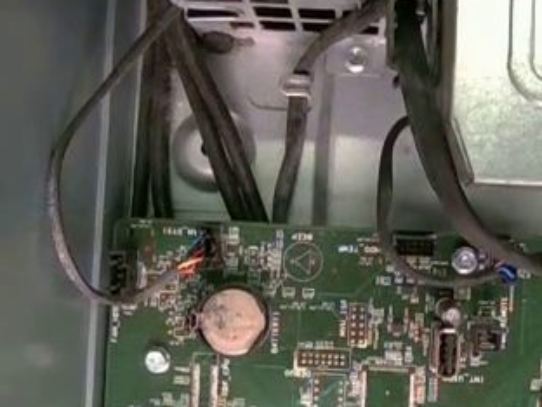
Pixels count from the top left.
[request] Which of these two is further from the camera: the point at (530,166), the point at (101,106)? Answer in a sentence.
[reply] Comparing the point at (530,166) with the point at (101,106), the object at greater depth is the point at (101,106).
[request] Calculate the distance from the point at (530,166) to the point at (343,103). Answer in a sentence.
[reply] A straight line from the point at (530,166) to the point at (343,103) would be 10.8 centimeters long.
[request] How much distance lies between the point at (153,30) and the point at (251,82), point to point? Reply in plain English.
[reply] Straight-line distance, the point at (153,30) to the point at (251,82): 4.1 centimeters.
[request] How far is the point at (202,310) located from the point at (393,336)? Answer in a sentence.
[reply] The direct distance between the point at (202,310) and the point at (393,336) works out to 5.9 centimeters.
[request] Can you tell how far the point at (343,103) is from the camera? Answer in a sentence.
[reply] The distance from the camera to the point at (343,103) is 23.0 centimeters.
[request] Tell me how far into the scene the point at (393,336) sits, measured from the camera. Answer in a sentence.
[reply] The distance from the camera to the point at (393,336) is 21.1 centimeters.
